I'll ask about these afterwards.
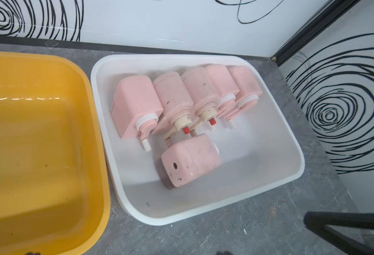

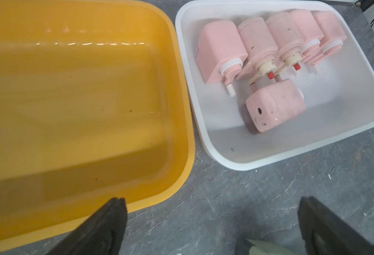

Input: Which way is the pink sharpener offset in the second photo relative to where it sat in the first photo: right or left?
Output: Right.
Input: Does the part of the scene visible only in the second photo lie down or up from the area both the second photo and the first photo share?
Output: Down.
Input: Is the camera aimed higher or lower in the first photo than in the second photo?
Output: Higher.
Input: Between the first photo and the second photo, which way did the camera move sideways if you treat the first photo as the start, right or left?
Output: Left.
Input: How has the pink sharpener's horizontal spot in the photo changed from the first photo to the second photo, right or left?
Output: Right.
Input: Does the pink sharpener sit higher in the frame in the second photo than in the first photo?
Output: Yes.
